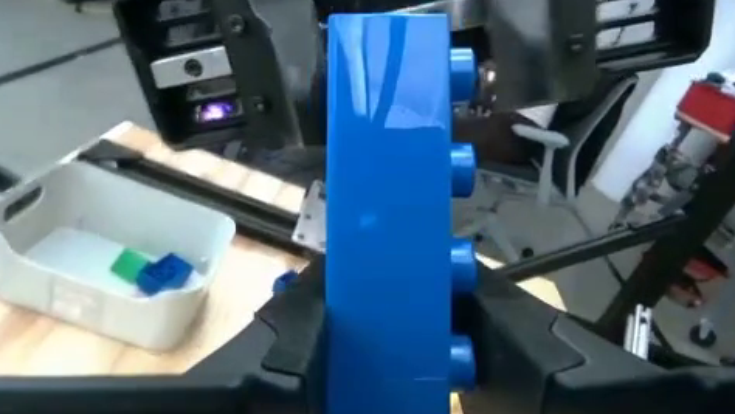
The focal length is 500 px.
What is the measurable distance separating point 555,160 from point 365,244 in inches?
102.21

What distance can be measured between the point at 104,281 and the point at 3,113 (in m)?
2.263

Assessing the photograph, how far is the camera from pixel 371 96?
8.0cm

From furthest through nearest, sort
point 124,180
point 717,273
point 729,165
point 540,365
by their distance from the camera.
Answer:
point 717,273 → point 729,165 → point 124,180 → point 540,365

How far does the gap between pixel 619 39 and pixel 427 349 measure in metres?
0.141

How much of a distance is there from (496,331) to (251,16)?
0.118m

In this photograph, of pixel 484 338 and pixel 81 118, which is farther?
pixel 81 118

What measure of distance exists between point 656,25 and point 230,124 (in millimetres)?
149

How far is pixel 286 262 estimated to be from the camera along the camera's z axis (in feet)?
2.119

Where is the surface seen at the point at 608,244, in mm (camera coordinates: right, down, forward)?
(302, 46, 647)

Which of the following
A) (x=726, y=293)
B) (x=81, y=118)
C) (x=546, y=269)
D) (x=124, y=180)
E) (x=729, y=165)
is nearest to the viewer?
(x=124, y=180)

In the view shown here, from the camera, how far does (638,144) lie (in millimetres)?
3403

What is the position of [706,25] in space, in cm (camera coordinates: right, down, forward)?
(10.7, -5.8, 16.2)

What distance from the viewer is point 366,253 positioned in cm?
8.0

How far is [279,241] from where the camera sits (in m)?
0.661

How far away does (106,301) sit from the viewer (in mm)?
419

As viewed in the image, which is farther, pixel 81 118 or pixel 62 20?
pixel 62 20

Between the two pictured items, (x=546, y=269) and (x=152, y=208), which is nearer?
(x=152, y=208)

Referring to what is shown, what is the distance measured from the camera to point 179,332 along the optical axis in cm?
45.3

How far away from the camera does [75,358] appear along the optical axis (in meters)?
0.412

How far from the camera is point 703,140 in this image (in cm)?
310.0

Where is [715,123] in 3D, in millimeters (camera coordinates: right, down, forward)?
(2017, -488, 2989)

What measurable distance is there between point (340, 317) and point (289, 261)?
57.9 centimetres
